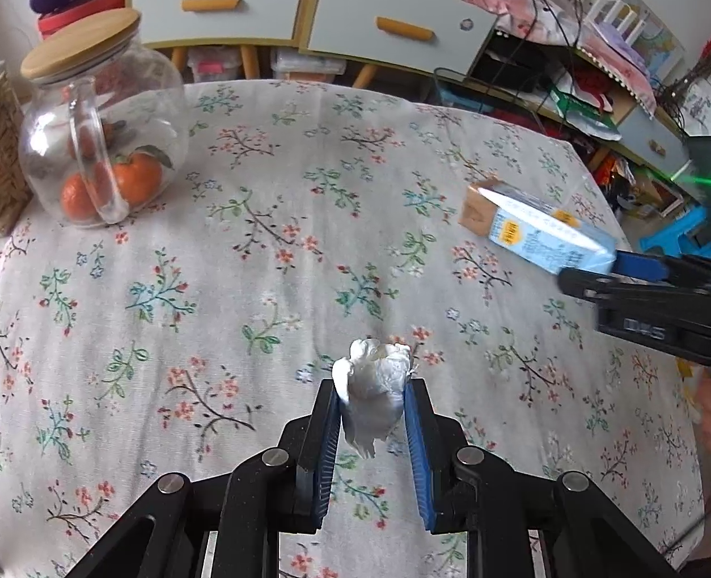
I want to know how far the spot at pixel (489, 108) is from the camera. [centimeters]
About 78.1 centimeters from the camera.
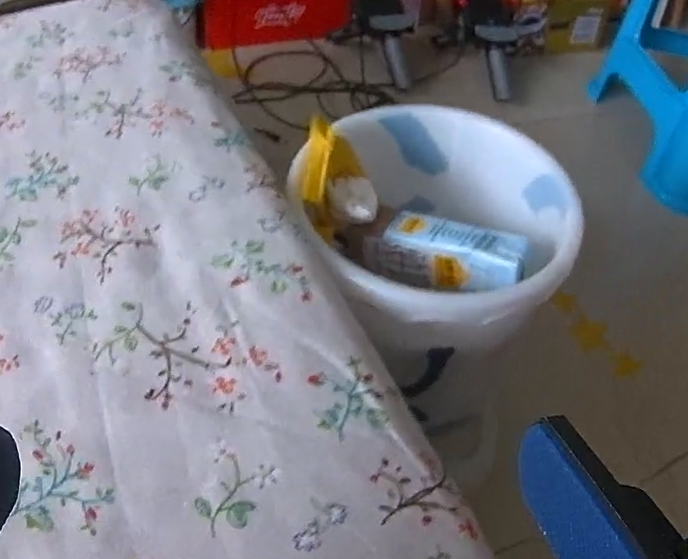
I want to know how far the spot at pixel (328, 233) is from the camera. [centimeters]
About 36.9 centimeters from the camera.
